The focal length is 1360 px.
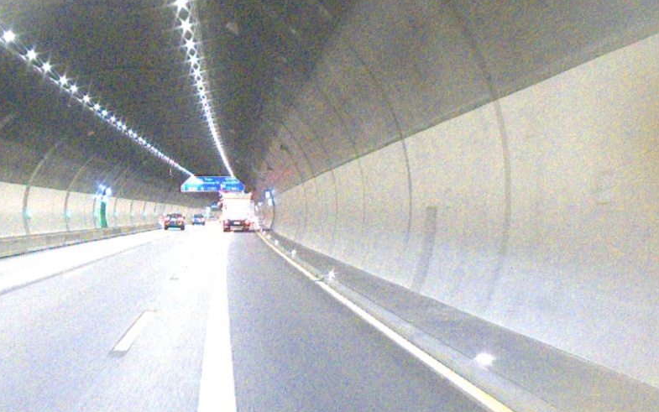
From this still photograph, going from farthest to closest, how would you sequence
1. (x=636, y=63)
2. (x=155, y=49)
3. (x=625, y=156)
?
(x=155, y=49)
(x=625, y=156)
(x=636, y=63)

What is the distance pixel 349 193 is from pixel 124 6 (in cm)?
1005

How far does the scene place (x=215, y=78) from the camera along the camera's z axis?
61244 mm

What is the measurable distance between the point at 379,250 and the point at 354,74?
472 centimetres

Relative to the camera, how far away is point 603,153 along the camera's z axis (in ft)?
48.0

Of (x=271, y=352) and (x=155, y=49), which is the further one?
(x=155, y=49)

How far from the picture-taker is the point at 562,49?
15.3 metres

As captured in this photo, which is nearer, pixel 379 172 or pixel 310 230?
pixel 379 172

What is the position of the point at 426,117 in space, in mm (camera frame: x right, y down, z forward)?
(1809, -1575, 25452)

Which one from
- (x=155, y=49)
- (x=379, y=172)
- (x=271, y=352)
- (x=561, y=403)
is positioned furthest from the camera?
(x=155, y=49)

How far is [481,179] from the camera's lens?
70.4 ft

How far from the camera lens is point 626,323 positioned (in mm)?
13091

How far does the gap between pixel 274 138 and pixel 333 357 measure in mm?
55595

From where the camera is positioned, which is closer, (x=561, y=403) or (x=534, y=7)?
(x=561, y=403)

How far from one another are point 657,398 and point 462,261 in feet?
37.2

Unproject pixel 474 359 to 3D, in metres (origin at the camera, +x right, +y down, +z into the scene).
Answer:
(1.50, 1.52, 14.16)

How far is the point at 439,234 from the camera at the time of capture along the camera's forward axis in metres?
25.1

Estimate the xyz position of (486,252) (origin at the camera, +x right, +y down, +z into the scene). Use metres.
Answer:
(2.36, 0.66, 20.57)

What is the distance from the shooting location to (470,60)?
20180 mm

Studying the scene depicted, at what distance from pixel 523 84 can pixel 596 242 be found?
11.0 feet

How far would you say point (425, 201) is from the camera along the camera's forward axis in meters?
27.4

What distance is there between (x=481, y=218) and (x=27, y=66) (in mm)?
37811

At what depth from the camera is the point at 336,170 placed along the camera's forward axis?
1876 inches
